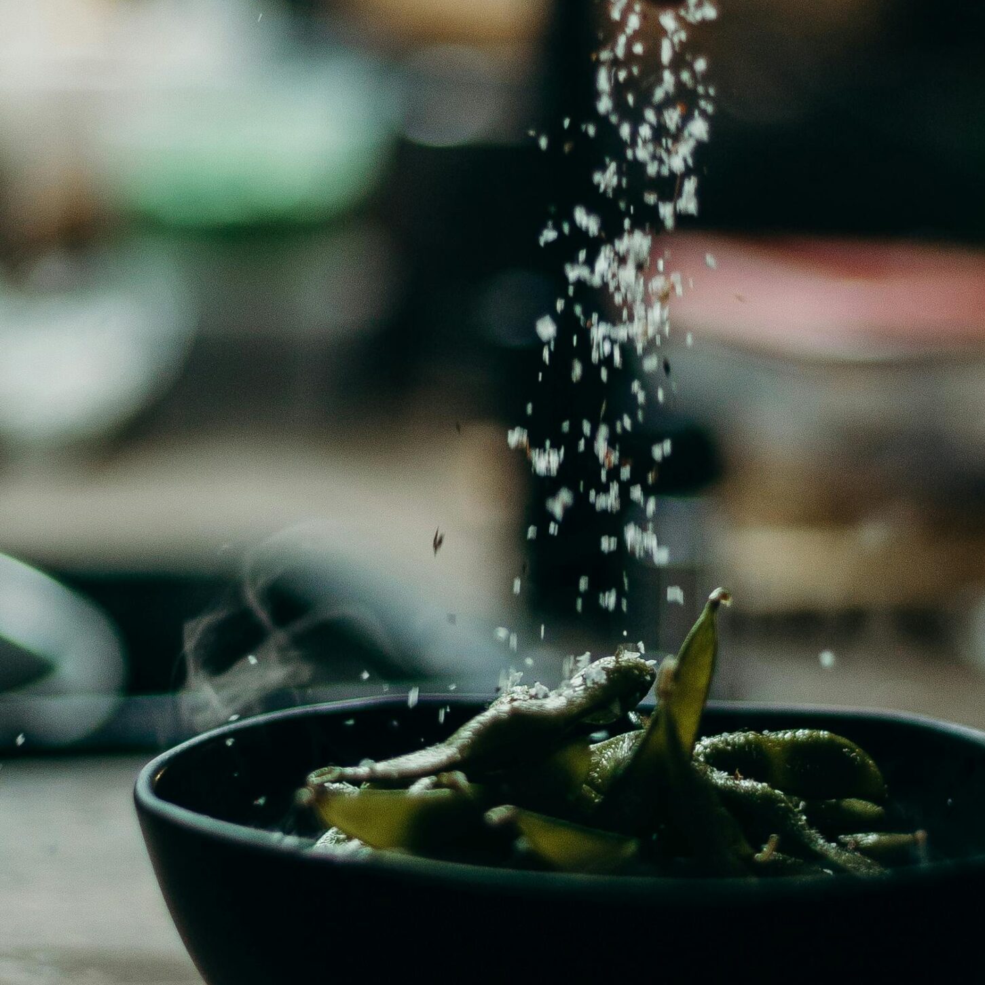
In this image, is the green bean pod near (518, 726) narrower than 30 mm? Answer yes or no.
yes
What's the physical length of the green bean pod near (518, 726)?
about 62 mm
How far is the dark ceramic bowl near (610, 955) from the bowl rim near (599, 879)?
about 12 mm
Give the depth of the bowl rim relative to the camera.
about 392 mm
